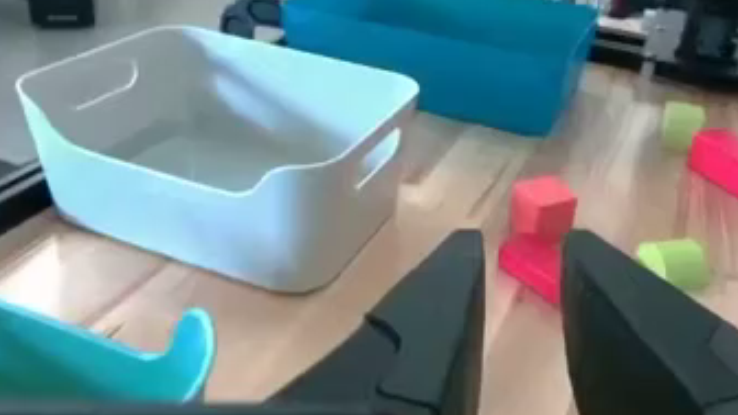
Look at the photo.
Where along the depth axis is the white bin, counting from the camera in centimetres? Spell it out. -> forty-nine centimetres
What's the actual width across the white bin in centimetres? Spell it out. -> twenty centimetres
